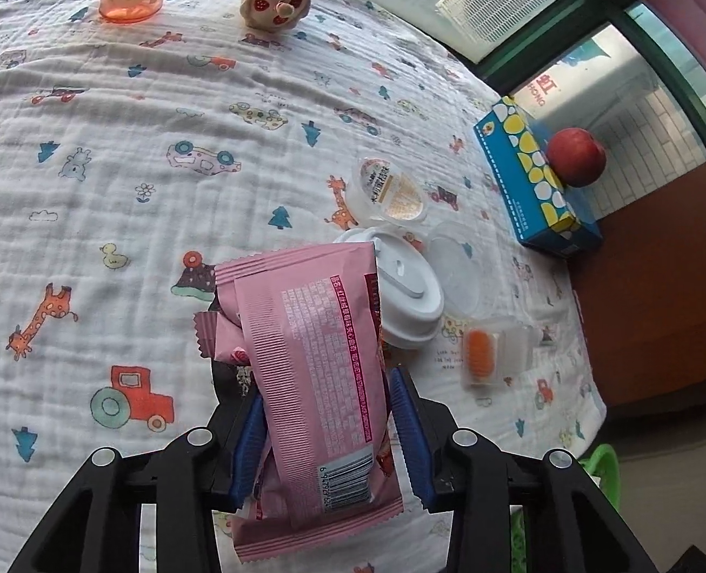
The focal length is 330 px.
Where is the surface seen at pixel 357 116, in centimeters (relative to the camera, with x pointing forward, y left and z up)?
(31.1, -0.7, 17.3)

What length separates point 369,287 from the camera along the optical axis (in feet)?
0.389

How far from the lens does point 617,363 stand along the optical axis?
15.62 inches

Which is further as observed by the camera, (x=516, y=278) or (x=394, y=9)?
(x=394, y=9)

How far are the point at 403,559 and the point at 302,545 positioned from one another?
118 mm

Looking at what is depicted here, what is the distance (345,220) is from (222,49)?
0.216 meters

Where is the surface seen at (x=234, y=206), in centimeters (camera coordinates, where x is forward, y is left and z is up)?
(20.2, 7.6, 5.2)

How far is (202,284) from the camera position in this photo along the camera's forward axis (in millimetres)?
174

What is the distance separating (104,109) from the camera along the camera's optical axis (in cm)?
16.5

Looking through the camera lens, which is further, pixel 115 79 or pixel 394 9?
pixel 394 9

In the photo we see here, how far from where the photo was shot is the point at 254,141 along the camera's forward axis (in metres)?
0.228

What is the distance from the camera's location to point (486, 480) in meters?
0.062

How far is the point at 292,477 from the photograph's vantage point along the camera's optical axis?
9.6 centimetres

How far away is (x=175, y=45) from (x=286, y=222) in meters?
0.218

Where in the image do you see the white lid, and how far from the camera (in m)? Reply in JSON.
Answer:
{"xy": [410, 292], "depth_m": 0.209}

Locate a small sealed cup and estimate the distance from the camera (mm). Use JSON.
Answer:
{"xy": [393, 192], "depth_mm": 246}

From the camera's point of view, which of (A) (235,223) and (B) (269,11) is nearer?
(A) (235,223)

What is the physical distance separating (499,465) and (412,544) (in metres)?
0.174

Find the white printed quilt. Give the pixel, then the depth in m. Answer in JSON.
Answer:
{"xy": [61, 200], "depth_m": 0.136}

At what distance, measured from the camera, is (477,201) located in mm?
376
